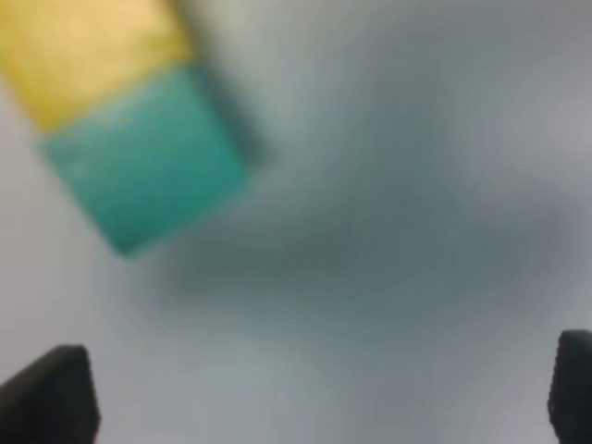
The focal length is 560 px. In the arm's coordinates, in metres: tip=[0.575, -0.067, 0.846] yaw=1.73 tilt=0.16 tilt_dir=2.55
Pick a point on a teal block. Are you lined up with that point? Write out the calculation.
Teal block: at (143, 166)
Spot straight below the gripper: (275, 257)
Gap right in the image ≈ -0.039 m
Gap up in the image ≈ 0.033 m
Image right, in the arm's axes = (cos(yaw), sin(yaw)) = (cos(1.73), sin(1.73)) = (-0.159, 0.987)
Image up, in the arm's axes = (-sin(yaw), cos(yaw)) = (-0.987, -0.159)
Move = gap right × image right + gap up × image up = -0.039 × (-0.159, 0.987) + 0.033 × (-0.987, -0.159) = (-0.026, -0.044) m
New position = tip + move = (0.575, -0.067) + (-0.026, -0.044) = (0.549, -0.111) m
Length of the move = √((-0.026)² + (-0.044)²) = 0.051 m
Lined up (within 0.02 m)? 0.051 ≥ 0.02, so no
